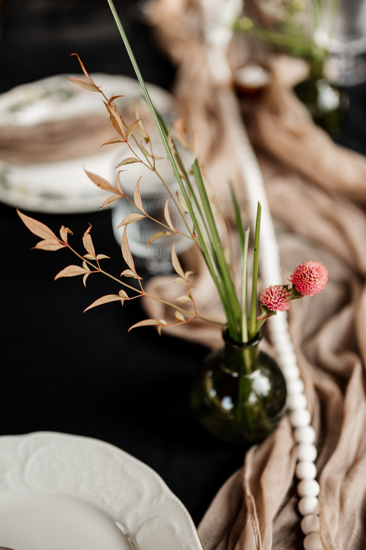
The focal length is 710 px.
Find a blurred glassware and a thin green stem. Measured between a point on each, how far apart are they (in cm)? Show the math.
Blurred glassware: at (154, 210), depth ≈ 78.9 cm
Thin green stem: at (218, 251), depth ≈ 52.5 cm
Gap across the image ≈ 8.0 cm
Depth gap = 78.9 - 52.5 = 26.4 cm
Straight-line distance = sqrt(gap across the image^2 + depth gap^2) = sqrt(8.0^2 + 26.4^2) = 27.6 cm
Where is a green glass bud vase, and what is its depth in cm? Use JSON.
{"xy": [239, 393], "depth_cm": 57.3}
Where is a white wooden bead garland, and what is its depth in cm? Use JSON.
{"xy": [266, 258], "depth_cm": 78.5}
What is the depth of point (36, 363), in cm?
69.7
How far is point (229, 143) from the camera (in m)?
0.936
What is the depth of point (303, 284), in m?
0.458
